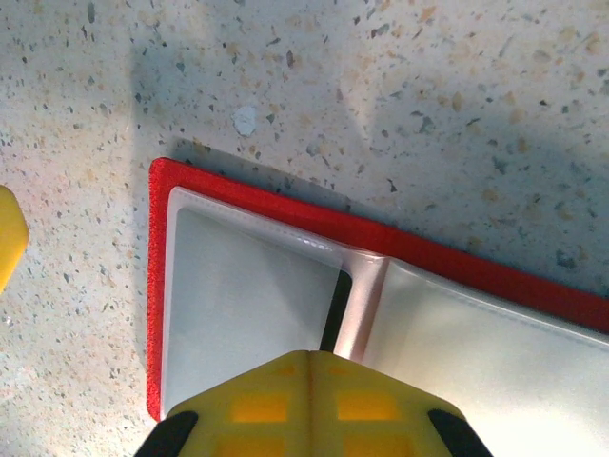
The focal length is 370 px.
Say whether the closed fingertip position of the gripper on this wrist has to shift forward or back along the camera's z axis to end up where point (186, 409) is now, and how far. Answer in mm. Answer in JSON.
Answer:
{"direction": "back", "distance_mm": 29}

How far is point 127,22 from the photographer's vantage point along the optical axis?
10.9cm

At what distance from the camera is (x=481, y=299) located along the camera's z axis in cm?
7.6

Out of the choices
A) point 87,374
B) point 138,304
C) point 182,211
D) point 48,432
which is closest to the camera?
point 182,211

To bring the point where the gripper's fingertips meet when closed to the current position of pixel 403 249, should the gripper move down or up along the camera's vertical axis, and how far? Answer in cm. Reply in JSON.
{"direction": "up", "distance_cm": 3.1}

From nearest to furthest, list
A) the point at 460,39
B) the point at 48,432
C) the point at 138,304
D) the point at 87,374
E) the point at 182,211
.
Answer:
1. the point at 460,39
2. the point at 182,211
3. the point at 138,304
4. the point at 87,374
5. the point at 48,432

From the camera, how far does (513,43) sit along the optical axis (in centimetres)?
7.0

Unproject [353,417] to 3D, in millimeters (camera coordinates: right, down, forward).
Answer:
(9, 35, 70)

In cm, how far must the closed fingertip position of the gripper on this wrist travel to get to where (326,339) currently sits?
0.9

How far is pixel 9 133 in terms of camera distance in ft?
0.492

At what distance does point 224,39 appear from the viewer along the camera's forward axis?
96 millimetres

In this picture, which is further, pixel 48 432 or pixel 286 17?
pixel 48 432

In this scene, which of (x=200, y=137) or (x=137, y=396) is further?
(x=137, y=396)

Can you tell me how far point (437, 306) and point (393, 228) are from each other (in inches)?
0.79

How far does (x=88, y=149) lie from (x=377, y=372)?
122mm

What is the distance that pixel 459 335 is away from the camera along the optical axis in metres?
0.079

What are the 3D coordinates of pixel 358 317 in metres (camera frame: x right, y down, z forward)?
(0.013, 0.021, 0.090)

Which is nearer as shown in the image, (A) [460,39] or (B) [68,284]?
(A) [460,39]

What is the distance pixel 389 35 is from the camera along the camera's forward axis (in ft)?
0.259

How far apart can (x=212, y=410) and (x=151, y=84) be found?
0.094m

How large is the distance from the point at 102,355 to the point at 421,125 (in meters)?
0.162

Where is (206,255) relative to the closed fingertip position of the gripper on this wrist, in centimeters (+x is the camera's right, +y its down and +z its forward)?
(-3.0, -2.8, 1.3)

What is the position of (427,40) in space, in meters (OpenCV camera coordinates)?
(0.025, -0.039, 0.076)

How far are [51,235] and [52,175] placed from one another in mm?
28

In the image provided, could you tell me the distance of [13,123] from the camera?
14.7 centimetres

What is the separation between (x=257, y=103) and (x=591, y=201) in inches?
3.06

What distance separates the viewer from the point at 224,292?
0.106 metres
